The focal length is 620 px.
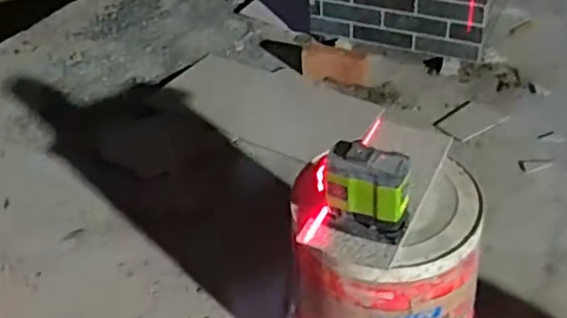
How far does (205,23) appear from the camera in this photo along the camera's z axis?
212.2 cm

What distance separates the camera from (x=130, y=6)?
89.36 inches

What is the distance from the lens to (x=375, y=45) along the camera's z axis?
1933mm

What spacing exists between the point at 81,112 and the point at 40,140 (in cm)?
13.2

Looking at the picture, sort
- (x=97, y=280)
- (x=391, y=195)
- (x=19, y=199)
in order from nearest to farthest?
(x=391, y=195) → (x=97, y=280) → (x=19, y=199)

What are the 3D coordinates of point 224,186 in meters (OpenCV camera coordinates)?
(-0.126, 0.059, 1.344)

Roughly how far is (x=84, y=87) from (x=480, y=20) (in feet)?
3.854

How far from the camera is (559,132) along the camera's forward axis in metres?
1.513

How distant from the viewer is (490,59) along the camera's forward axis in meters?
1.853

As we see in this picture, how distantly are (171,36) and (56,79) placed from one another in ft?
1.258

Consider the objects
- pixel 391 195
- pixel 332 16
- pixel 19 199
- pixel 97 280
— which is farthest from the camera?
pixel 332 16

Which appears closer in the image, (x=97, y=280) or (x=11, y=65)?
(x=97, y=280)

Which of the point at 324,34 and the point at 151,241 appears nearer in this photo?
the point at 151,241

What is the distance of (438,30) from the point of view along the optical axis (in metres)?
1.806

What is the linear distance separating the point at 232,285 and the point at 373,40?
1015 millimetres

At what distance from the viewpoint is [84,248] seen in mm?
1354

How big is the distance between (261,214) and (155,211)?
0.250m

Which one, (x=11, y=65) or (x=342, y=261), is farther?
(x=11, y=65)

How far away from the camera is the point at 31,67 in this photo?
1.970 m

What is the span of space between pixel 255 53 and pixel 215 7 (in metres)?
0.337

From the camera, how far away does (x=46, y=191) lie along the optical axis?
1505 millimetres

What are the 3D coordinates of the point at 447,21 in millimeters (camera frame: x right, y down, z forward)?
(485, -409, 1786)

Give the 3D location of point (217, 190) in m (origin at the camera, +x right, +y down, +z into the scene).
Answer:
(-0.140, 0.066, 1.341)
